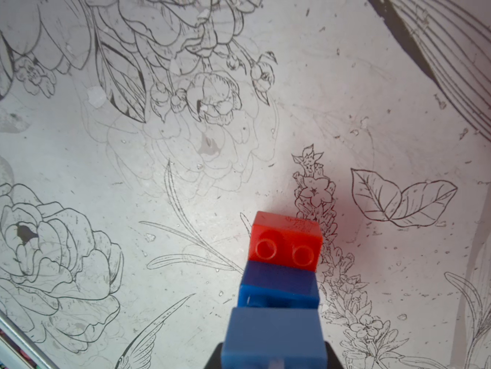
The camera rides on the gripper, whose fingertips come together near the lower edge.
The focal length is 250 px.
how much left or right till im lined up with the red brick
Answer in millimeters.
right: 4 millimetres
Robot, how far up or down in your own frame do you need to shift to line up with the red brick?
(A) up: 28 millimetres
(B) down: 28 millimetres
(A) up: 28 millimetres
Along the direction of approach, how far does the red brick lie ahead of the tips, in millimeters?
30 millimetres
